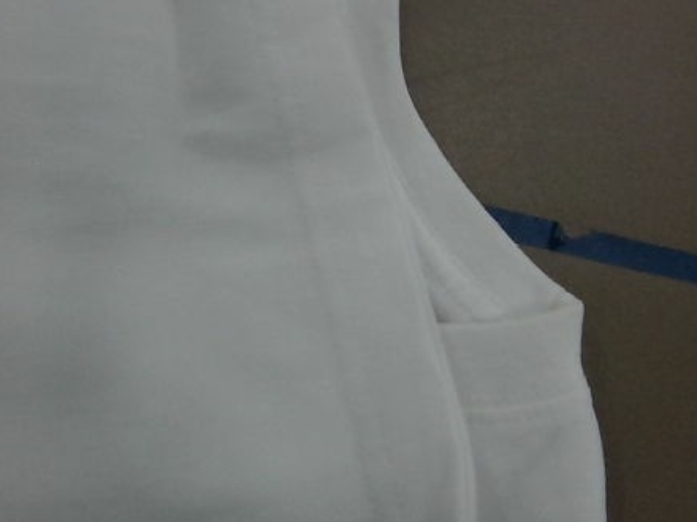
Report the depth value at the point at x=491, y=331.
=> 18.3 centimeters
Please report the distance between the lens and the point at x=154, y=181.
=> 18.3 centimeters
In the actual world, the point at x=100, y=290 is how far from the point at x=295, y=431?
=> 5.4 centimeters
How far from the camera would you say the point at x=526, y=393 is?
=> 18.0 centimeters
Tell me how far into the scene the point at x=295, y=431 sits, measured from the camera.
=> 16.6 centimeters
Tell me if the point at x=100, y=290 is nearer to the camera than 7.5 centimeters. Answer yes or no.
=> No
